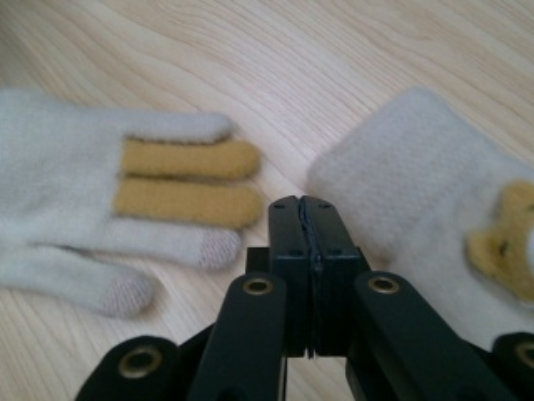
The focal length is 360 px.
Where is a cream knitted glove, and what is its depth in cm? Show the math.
Location: (22, 181)
Edges: (71, 300), (94, 109)
Span in pixels = √((94 - 71)² + (300 - 109)²) = 192 px
Real span ≈ 8.9 cm
Distance = focal length × real span / span in pixels = 360 × 8.9 / 192 = 16.7 cm
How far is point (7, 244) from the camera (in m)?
0.17
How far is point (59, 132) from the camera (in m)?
0.16
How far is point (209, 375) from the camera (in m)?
0.05
